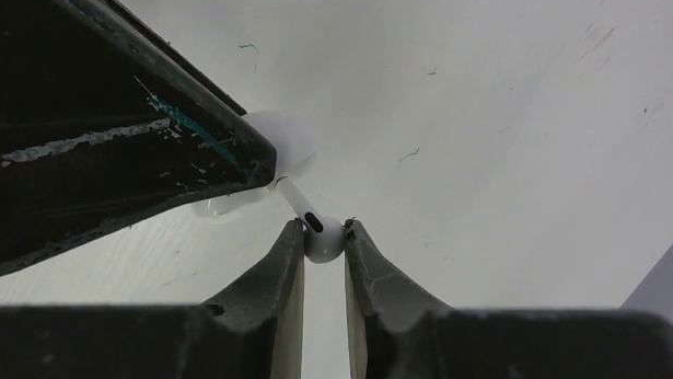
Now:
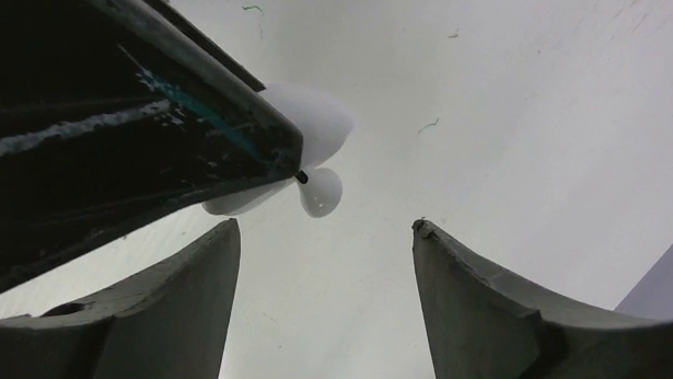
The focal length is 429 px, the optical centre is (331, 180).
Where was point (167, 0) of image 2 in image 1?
[169, 42]
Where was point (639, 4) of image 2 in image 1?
[601, 48]
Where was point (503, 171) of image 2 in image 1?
[481, 198]
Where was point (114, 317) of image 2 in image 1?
on the gripper
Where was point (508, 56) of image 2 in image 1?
[482, 92]
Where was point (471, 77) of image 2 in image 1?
[448, 110]
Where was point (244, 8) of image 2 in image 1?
[240, 46]
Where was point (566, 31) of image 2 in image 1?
[535, 70]
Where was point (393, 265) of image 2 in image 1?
hidden
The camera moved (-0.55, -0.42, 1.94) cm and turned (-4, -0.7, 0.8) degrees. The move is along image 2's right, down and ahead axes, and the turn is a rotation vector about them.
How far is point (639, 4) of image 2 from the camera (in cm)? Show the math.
Same point in image 1: (601, 48)
Lens distortion: small
Corrected for the turn = (601, 48) rotated by (4, 0.7, -0.8) degrees = (613, 9)
Disparity in x = 613 - 639 = -26 px
Pixels from centre = 613 - 331 = 282 px
Depth = (focal length * move right - pixels from centre * move ahead) / disparity = (429 * (-0.55) - 282 * 1.94) / (-26) = (-235.95 - 547.08) / (-26) = -783.03 / (-26) = 30.1 cm
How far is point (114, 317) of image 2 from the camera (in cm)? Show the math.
Same point in image 1: it moves with the camera, so can't triangulate
Estimated depth ~ 6.7 cm
